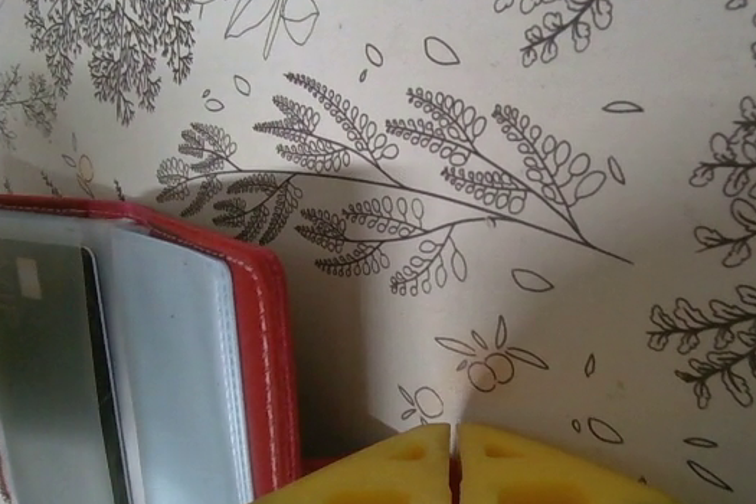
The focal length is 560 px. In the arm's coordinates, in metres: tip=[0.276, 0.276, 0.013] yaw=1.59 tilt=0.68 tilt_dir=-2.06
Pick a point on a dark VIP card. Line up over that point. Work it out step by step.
Dark VIP card: pixel (45, 339)
Where the gripper would land: (460, 444)
Error right in the image ≈ -0.111 m
Error up in the image ≈ 0.005 m
Image right, in the arm's axes = (cos(yaw), sin(yaw)) = (cos(1.59), sin(1.59)) = (-0.019, 1.000)
Image up, in the arm's axes = (-sin(yaw), cos(yaw)) = (-1.000, -0.019)
Move = error right * image right + error up * image up = -0.111 * (-0.019, 1.000) + 0.005 * (-1.000, -0.019) = (-0.003, -0.111) m
Target = tip + move = (0.276, 0.276) + (-0.003, -0.111) = (0.273, 0.165) m
Length of the move = sqrt((-0.003)^2 + (-0.111)^2) = 0.111 m
Lined up already (within 0.02 m)? 0.111 >= 0.02, so no
